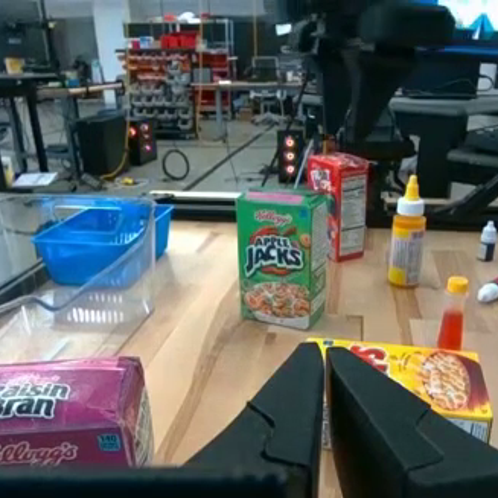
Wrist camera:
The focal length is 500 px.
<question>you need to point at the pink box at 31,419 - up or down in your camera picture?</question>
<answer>It's down.</answer>
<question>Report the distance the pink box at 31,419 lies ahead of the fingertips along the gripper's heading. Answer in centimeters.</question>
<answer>5.1 centimetres.</answer>
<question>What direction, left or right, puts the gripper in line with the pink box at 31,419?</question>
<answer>Easy: left.</answer>
